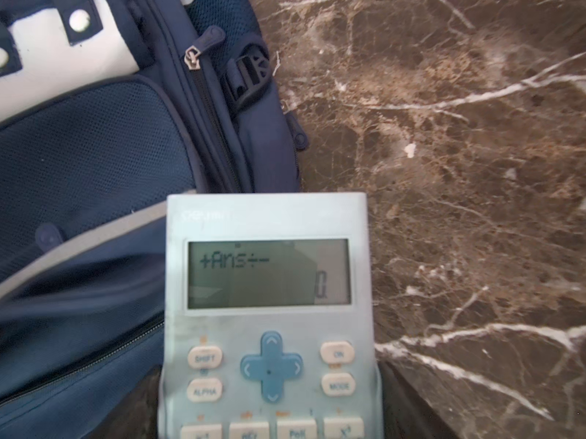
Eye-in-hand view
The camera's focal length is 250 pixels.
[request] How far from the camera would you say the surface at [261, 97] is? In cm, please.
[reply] about 17.8 cm
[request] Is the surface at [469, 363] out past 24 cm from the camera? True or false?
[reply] false
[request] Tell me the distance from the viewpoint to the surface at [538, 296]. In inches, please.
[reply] about 7.2 in
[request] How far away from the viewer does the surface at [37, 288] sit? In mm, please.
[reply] about 118 mm
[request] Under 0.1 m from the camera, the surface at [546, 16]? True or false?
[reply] false
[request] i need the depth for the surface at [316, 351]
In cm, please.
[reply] about 8.8 cm
